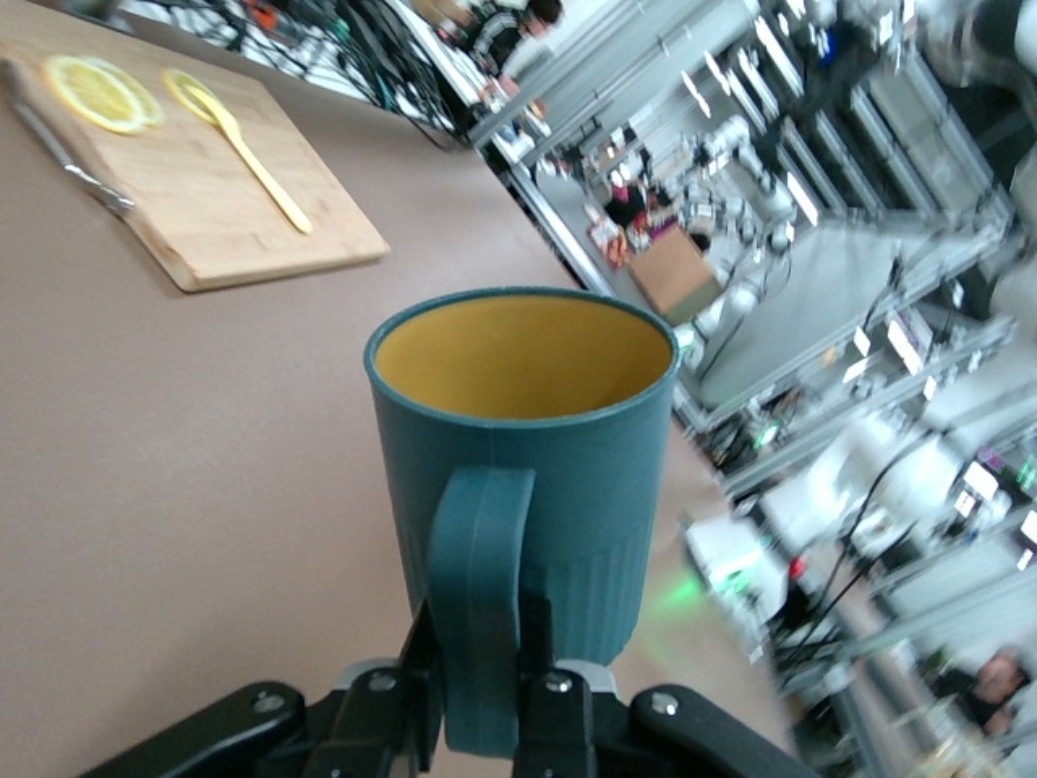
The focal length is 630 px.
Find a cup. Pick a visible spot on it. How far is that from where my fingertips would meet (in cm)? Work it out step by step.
Where the fingertips would meet: at (484, 633), depth: about 16.4 cm
Cup: at (524, 401), depth: about 19.0 cm
Ahead = object depth - fingertip depth = 19.0 - 16.4 = 2.6 cm
Right of the fingertips: about 1.1 cm
Down from the fingertips: about -6.1 cm
Straight-line distance = sqrt(ahead^2 + right^2 + down^2) = sqrt(2.6^2 + 1.1^2 + (-6.1)^2) = 6.7 cm
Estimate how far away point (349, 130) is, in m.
0.894
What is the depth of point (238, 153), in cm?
55.4
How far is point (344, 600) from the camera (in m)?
0.376
